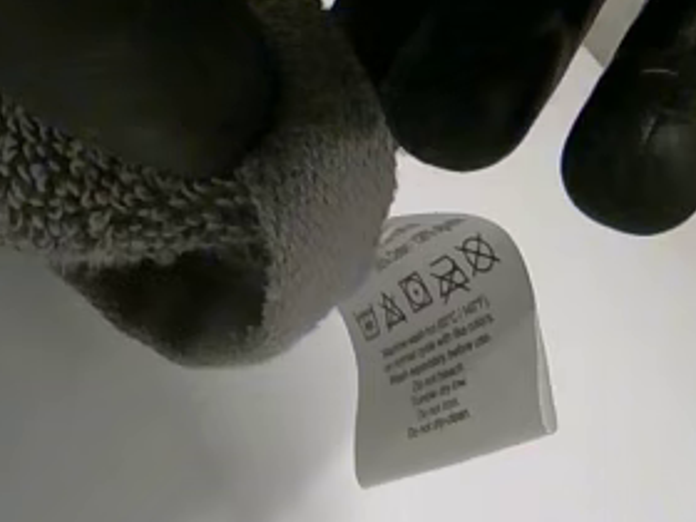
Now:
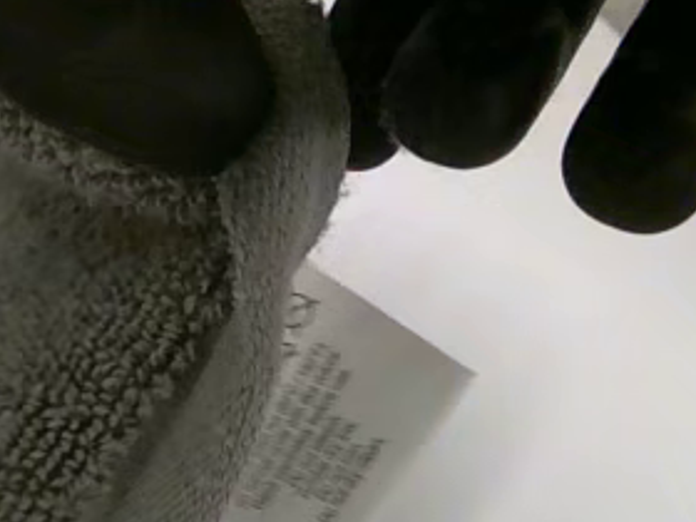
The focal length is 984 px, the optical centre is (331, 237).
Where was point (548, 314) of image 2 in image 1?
[525, 193]
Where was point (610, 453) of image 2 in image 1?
[586, 309]
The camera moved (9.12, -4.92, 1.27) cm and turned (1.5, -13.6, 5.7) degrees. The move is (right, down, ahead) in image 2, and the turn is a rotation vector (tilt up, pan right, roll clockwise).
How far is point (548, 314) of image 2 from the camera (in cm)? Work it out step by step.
In image 1: (525, 193)
Lens distortion: small
Corrected for the turn = (525, 193) rotated by (-1.5, 13.6, -5.7) degrees = (779, 184)
Parallax in x = 779 - 548 = 231 px
Pixels from centre = 779 - 331 = 448 px
Depth = (focal length * move right - pixels from centre * move ahead) / parallax = (984 * 9.12 - 448 * 1.27) / 231 = (8974.08 - 568.96) / 231 = 8405.12 / 231 = 36.4 cm
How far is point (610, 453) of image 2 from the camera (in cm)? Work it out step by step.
In image 1: (586, 309)
Lens distortion: small
Corrected for the turn = (586, 309) rotated by (-1.5, 13.6, -5.7) degrees = (866, 303)
Parallax in x = 866 - 610 = 256 px
Pixels from centre = 866 - 331 = 535 px
Depth = (focal length * move right - pixels from centre * move ahead) / parallax = (984 * 9.12 - 535 * 1.27) / 256 = (8974.08 - 679.45) / 256 = 8294.63 / 256 = 32.4 cm
